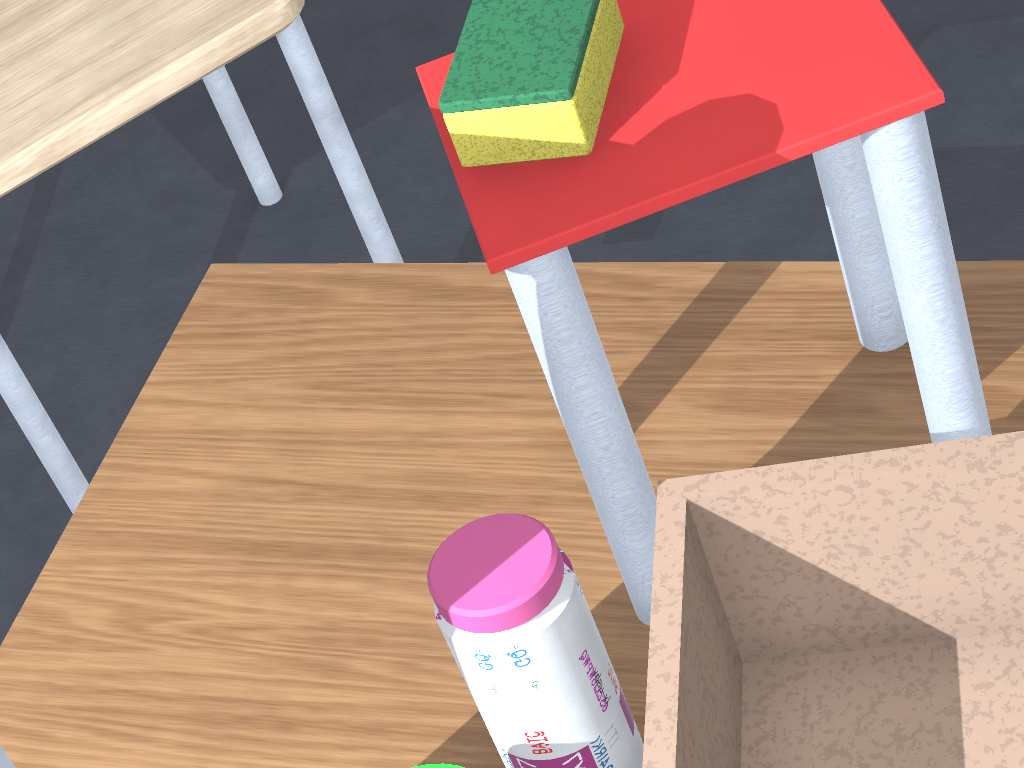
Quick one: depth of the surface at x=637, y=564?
Approximately 1119 millimeters
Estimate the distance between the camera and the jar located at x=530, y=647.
Approximately 993 millimeters
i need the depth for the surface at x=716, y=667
Approximately 1050 millimeters
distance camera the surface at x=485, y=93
Approximately 1004 millimeters
